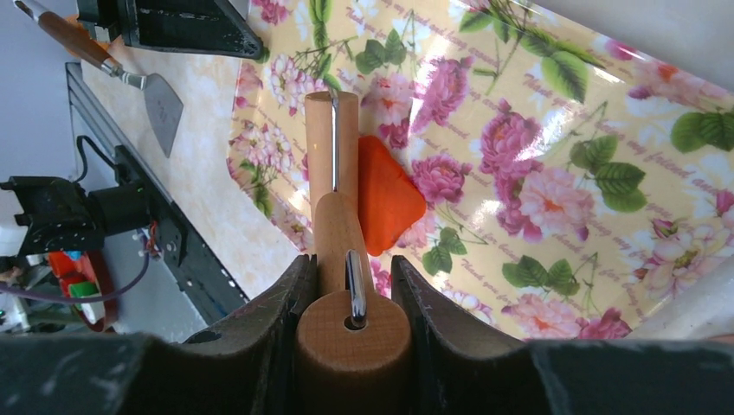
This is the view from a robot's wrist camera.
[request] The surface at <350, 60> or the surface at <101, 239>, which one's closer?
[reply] surface at <350, 60>
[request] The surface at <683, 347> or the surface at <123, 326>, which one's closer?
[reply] surface at <683, 347>
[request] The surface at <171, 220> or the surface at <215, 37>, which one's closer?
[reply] surface at <215, 37>
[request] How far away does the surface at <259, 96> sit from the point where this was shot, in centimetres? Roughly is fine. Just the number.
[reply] 30
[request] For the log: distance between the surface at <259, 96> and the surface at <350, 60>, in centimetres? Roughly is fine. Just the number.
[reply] 10
